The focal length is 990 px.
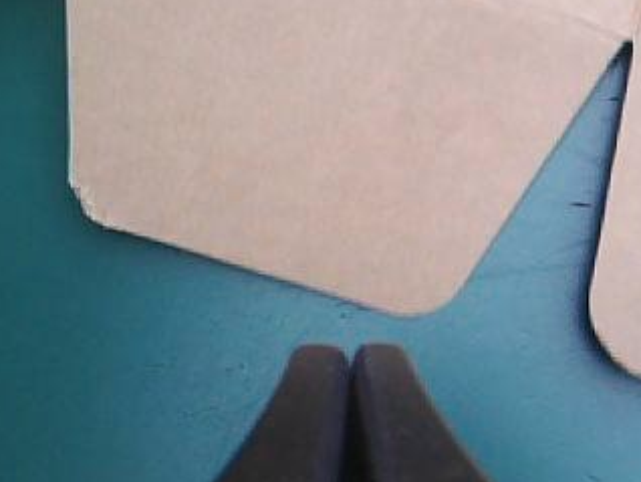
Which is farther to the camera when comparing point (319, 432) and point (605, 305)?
point (605, 305)

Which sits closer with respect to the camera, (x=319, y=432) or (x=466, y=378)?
(x=319, y=432)

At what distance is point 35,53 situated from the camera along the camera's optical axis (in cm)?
31.7

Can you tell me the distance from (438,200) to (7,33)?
14.8 centimetres

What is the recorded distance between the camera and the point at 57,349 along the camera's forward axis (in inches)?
11.96

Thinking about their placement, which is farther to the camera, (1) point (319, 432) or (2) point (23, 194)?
(2) point (23, 194)

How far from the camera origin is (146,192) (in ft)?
1.00

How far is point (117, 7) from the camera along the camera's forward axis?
0.30 metres

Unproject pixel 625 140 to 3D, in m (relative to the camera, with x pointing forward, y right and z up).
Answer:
(0.291, 0.090, 0.030)

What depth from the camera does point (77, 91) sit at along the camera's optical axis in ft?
1.00

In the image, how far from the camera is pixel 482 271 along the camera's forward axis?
0.29 meters

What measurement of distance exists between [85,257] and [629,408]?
16.6 cm

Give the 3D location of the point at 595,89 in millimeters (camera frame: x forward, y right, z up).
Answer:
(296, 83, 45)

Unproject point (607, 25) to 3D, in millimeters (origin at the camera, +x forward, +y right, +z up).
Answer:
(289, 85, 64)

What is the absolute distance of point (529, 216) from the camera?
29.5cm

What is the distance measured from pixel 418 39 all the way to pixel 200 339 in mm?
110

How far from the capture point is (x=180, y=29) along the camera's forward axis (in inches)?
11.74

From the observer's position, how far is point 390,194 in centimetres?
29.5

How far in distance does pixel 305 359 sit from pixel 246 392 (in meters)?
0.19

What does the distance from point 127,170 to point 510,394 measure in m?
0.13

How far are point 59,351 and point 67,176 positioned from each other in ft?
0.17
